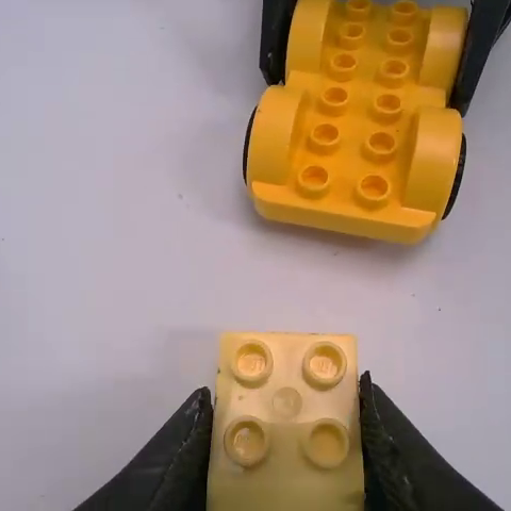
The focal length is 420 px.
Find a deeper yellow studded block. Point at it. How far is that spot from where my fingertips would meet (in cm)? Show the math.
Where the fingertips would meet: at (277, 410), depth: about 9.5 cm
Deeper yellow studded block: at (285, 435), depth: about 8.4 cm
Ahead = object depth - fingertip depth = 8.4 - 9.5 = -1.1 cm
Right of the fingertips: about 0.2 cm
Down from the fingertips: about 0.1 cm
Distance = sqrt(ahead^2 + right^2 + down^2) = sqrt((-1.1)^2 + 0.2^2 + 0.1^2) = 1.1 cm
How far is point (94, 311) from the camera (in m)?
0.121
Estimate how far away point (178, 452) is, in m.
0.065
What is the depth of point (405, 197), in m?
0.113
